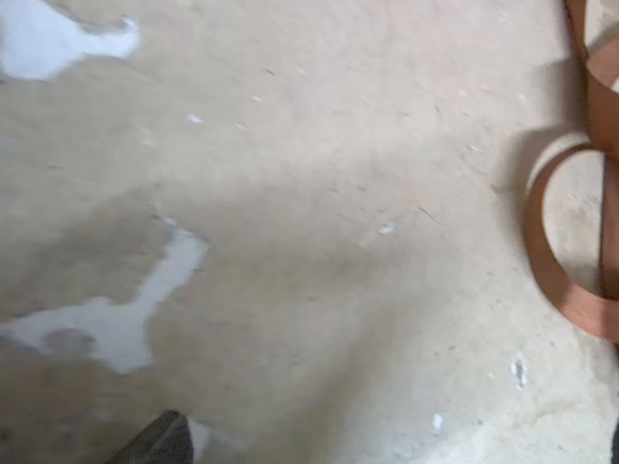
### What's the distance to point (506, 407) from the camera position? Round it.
Approximately 0.15 metres

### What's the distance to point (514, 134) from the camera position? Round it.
Approximately 0.17 metres

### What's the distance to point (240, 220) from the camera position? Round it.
Approximately 0.13 metres

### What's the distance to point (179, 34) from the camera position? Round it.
Approximately 0.13 metres

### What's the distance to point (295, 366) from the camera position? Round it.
Approximately 0.13 metres

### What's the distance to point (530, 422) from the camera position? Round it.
Approximately 0.15 metres

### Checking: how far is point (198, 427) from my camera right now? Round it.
Approximately 0.12 metres

